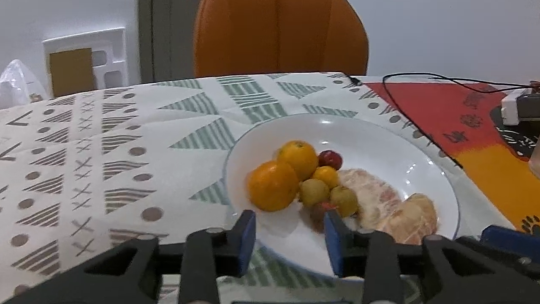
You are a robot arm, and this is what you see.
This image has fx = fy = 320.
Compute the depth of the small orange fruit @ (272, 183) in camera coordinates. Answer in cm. Around 24.4 centimeters
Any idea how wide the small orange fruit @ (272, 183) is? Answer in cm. Around 4.2 centimeters
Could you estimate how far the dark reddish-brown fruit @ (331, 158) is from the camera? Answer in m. Around 0.300 meters
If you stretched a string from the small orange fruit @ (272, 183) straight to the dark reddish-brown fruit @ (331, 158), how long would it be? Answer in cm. Around 7.9 centimeters
